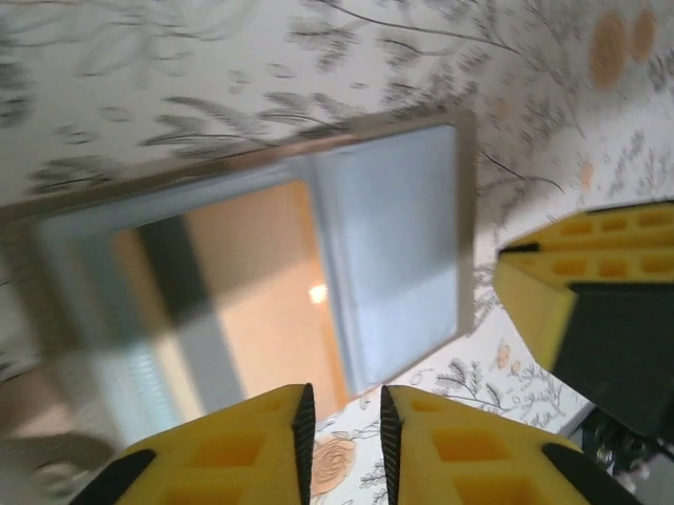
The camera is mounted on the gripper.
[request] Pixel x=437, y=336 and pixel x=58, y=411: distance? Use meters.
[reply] 0.149 meters
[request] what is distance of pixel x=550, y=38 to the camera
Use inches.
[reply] 7.5 inches
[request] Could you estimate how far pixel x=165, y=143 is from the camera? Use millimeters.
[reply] 110 millimeters
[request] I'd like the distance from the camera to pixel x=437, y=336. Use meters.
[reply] 0.195 meters
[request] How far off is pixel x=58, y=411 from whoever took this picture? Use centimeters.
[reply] 10.8 centimeters
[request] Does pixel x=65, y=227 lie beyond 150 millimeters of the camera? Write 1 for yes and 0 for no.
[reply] 0
